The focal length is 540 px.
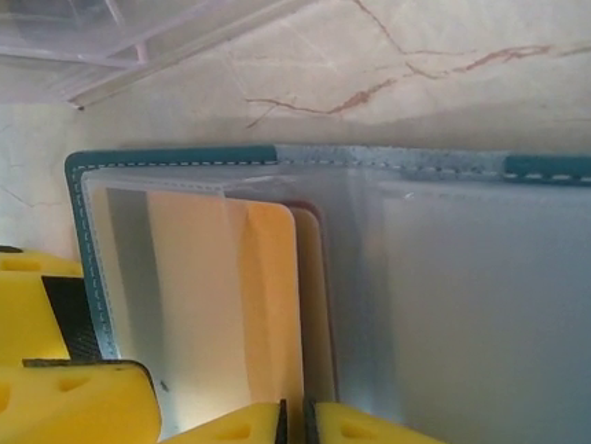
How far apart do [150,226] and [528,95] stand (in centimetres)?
7.5

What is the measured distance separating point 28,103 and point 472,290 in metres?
0.122

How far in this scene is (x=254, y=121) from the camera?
0.103 m

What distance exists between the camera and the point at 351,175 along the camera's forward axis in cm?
9.2

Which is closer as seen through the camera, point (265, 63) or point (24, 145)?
point (265, 63)

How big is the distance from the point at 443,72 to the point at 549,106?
0.051ft

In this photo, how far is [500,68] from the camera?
76 mm

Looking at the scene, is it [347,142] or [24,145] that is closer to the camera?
[347,142]

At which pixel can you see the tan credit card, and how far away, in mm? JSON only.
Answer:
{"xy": [264, 294], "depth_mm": 97}

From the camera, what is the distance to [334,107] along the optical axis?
0.302 feet

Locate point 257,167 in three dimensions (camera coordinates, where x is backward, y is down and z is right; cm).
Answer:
(-10.3, -1.0, -0.7)

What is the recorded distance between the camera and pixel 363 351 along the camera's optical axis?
0.097 m

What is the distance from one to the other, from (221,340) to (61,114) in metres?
0.074

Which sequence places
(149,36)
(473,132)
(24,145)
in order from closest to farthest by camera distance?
(473,132) < (149,36) < (24,145)

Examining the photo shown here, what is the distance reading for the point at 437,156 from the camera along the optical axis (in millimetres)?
84

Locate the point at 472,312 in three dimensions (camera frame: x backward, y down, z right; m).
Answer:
(-0.085, 0.014, 0.028)

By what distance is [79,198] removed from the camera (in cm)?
12.7

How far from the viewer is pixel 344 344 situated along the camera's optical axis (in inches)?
3.89
